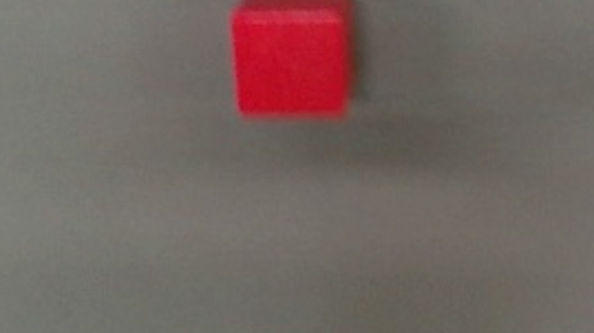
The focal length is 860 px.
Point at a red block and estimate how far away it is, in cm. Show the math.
Pixel: (294, 62)
Edge pixels: (235, 52), (349, 52)
Apparent size = 349 - 235 = 114 px
True size ≈ 4.9 cm
Depth = focal length × true size / apparent size = 860 × 4.9 / 114 = 37.0 cm
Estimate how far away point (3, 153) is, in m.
0.439
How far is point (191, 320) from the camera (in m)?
0.462
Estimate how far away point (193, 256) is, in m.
0.451
